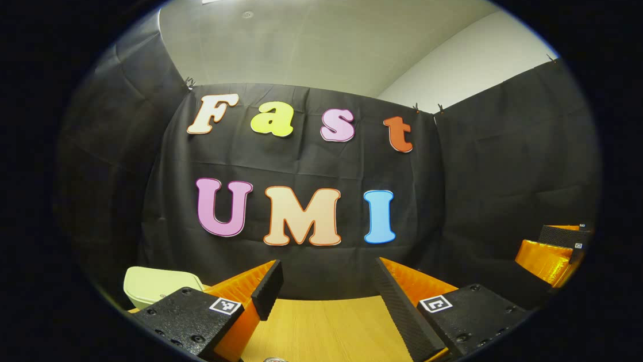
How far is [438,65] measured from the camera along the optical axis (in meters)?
0.856

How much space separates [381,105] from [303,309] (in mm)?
1255

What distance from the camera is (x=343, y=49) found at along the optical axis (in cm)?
126.3

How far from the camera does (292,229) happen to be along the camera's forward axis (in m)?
0.719

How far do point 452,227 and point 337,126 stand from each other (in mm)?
800

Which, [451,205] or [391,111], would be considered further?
[391,111]

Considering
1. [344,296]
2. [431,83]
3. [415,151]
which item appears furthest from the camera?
[431,83]

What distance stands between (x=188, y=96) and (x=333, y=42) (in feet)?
4.339

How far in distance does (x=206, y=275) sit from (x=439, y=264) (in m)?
1.102

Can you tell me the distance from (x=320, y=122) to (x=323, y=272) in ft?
2.636

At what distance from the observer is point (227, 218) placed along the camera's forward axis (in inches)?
27.41

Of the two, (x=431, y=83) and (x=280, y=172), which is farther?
(x=431, y=83)

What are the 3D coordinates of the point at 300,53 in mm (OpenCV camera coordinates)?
(-229, -1430, 1368)

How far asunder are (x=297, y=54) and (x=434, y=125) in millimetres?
1491

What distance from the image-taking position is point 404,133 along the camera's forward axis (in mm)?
896

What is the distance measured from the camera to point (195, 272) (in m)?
0.608

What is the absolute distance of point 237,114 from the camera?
0.827 metres

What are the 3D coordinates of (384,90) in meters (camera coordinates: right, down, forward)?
(0.711, -1.176, 1.739)

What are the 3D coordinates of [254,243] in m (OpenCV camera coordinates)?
(-0.283, 0.300, 0.690)

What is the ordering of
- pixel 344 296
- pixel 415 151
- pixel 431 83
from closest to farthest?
pixel 344 296
pixel 415 151
pixel 431 83

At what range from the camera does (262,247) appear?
0.690 m

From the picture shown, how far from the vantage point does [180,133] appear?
28.72 inches

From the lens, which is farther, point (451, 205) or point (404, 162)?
point (404, 162)
